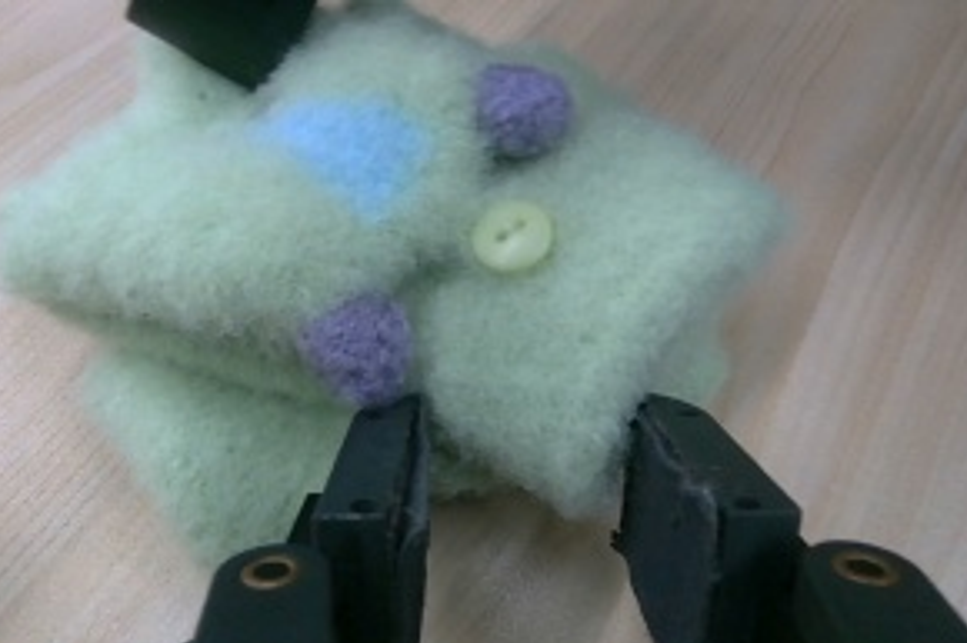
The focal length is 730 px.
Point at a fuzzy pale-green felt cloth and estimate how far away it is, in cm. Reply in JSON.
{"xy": [431, 264], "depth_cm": 9.3}
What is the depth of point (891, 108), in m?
0.157
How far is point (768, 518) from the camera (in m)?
0.070
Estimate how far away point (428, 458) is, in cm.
8.9
